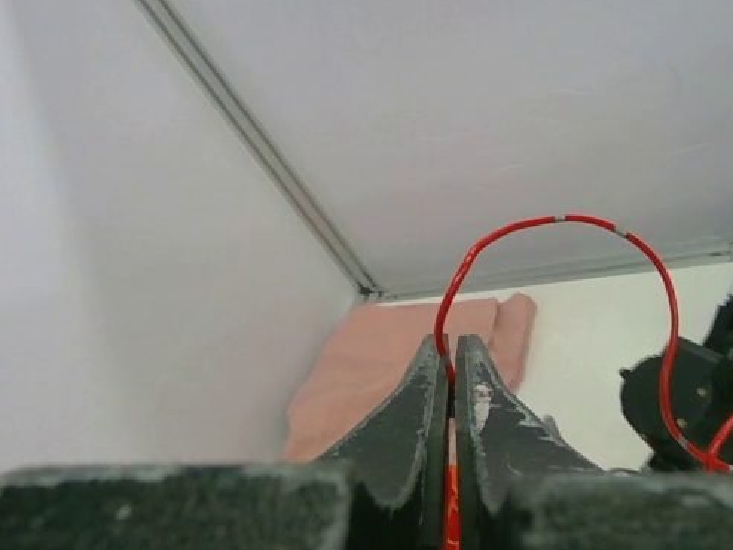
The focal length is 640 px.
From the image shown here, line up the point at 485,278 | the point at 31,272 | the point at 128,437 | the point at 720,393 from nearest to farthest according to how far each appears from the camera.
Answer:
the point at 720,393 → the point at 31,272 → the point at 128,437 → the point at 485,278

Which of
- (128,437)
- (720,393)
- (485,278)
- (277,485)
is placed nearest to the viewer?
(277,485)

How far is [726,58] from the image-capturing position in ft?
2.269

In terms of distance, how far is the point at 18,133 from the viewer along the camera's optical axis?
759 mm

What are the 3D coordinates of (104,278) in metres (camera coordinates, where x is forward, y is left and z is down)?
(0.818, 0.306, 0.004)

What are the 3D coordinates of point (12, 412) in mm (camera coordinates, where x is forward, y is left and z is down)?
(718, 357, 141)

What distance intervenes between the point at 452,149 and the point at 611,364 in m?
0.377

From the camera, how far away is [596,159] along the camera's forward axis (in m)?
0.852

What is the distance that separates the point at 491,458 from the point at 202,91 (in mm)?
976

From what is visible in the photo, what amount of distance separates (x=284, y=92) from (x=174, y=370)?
1.369ft

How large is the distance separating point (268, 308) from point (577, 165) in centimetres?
51.0

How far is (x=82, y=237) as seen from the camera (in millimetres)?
802

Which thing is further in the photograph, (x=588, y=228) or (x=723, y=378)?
(x=588, y=228)

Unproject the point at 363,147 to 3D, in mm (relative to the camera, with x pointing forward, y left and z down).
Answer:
(983, 1, -193)

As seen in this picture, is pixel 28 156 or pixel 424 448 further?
pixel 28 156

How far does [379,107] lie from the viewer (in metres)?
0.916

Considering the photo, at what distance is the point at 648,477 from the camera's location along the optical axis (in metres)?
0.032

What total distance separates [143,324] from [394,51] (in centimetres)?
47.3

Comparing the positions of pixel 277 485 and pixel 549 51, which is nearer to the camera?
pixel 277 485

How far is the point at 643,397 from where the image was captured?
1.234ft

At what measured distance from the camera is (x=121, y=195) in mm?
849

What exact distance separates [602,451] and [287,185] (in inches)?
25.20

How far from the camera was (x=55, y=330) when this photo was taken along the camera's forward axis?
76.3 cm
